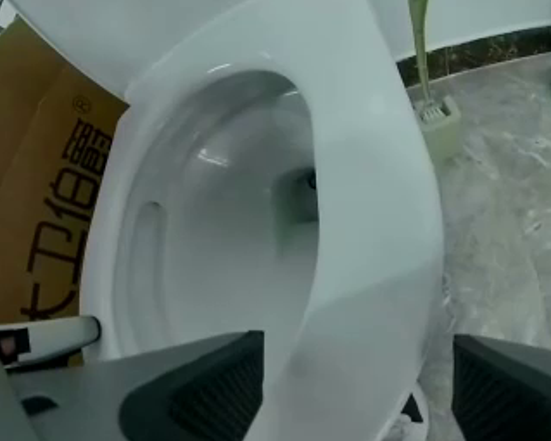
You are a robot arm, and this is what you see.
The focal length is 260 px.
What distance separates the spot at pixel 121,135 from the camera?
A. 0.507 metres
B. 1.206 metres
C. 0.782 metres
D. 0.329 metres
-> D. 0.329 metres
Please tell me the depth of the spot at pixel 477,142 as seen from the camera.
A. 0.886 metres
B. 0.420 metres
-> B. 0.420 metres
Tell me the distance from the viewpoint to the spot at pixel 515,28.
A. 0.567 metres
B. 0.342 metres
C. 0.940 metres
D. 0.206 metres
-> B. 0.342 metres
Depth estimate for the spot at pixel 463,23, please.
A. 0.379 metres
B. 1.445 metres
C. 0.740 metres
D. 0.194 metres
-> A. 0.379 metres
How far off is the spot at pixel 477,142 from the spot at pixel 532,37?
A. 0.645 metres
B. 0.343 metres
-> B. 0.343 metres
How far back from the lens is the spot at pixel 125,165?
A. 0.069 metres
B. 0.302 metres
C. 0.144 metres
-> B. 0.302 metres
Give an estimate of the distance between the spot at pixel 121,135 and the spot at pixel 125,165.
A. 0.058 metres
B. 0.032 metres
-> A. 0.058 metres
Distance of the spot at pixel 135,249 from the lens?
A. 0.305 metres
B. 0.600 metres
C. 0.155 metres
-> A. 0.305 metres
